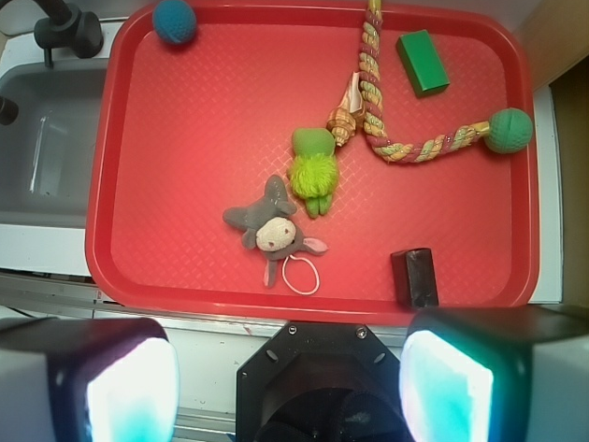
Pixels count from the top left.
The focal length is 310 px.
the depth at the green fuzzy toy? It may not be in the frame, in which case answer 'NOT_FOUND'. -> Roughly 26.3 cm
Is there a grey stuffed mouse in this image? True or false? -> True
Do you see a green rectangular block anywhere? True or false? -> True
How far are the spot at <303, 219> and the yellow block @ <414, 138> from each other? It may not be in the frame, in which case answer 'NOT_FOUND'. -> NOT_FOUND
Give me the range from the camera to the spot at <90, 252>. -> Roughly 26.9 cm
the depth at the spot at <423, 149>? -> Roughly 28.3 cm
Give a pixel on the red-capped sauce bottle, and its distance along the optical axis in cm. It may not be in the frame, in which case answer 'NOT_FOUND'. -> NOT_FOUND
